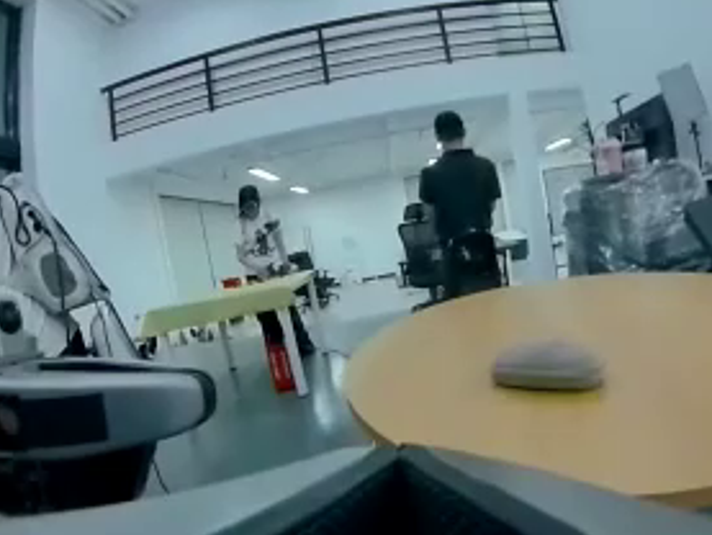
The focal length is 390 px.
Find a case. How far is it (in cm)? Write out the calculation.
Pixel: (548, 371)
Opposite edges: (492, 366), (602, 366)
Apparent size = 602 − 492 = 110 px
Real size ≈ 15.5 cm
Distance from the camera = focal length × real size / apparent size = 390 × 15.5 / 110 = 55.0 cm
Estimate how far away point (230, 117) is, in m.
4.428
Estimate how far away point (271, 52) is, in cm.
435.0
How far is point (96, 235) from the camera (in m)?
4.076
